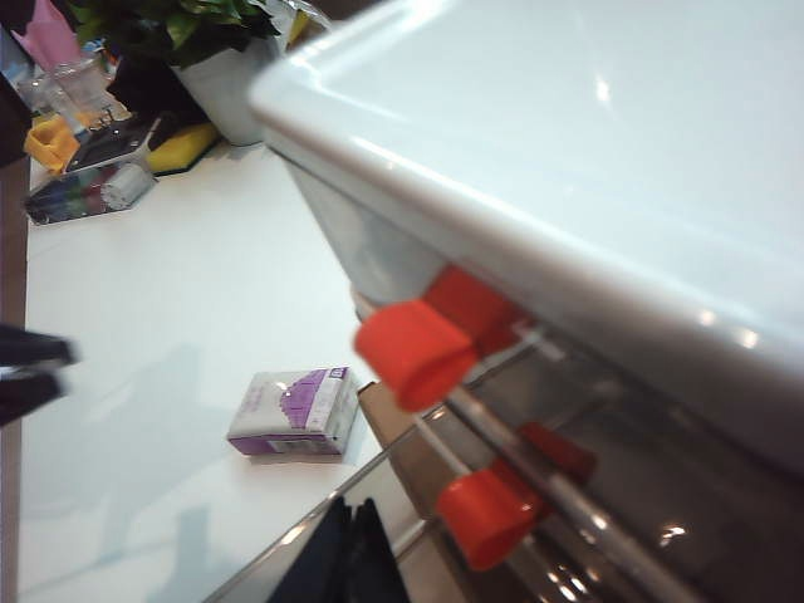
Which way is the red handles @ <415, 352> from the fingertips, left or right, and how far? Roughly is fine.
Close to 1 centimetre right.

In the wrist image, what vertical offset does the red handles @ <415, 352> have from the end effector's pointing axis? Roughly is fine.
Roughly 3 centimetres up.

